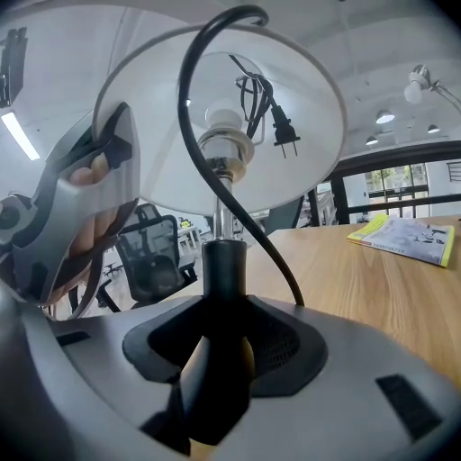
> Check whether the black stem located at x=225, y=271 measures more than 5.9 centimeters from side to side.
nope
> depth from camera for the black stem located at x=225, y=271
around 9.5 centimeters
